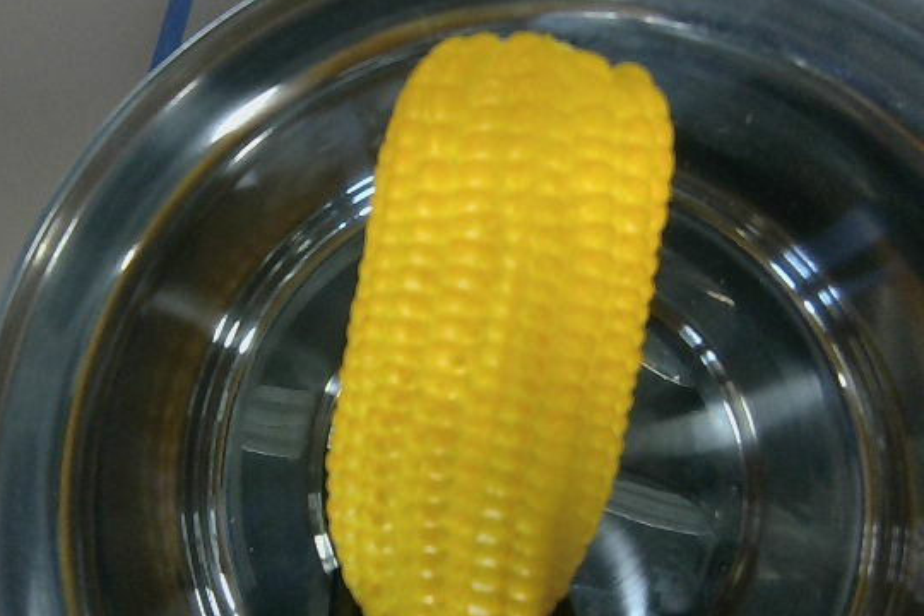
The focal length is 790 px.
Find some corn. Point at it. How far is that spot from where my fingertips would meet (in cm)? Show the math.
Where the fingertips would meet: at (442, 615), depth ≈ 16.0 cm
Corn: at (526, 161), depth ≈ 12.1 cm
Forward = object depth - fingertip depth = 12.1 - 16.0 = -3.9 cm
Right of the fingertips ≈ 1.0 cm
Down from the fingertips ≈ -8.4 cm
Straight-line distance = sqrt(forward^2 + right^2 + down^2) = sqrt((-3.9)^2 + 1.0^2 + (-8.4)^2) = 9.3 cm
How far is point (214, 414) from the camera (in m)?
0.23
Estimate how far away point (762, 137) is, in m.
0.18
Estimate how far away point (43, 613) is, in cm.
16.8
